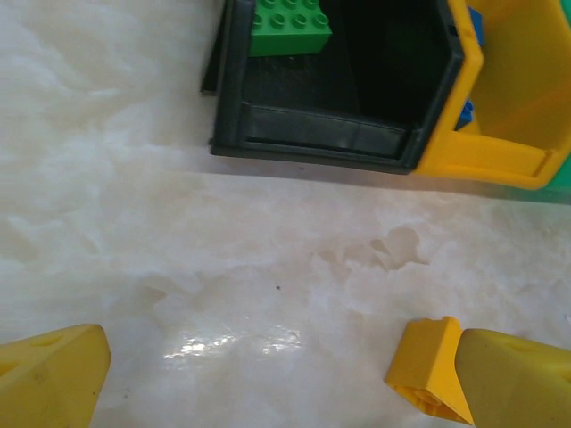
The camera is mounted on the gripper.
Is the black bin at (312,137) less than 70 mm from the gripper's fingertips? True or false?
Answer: false
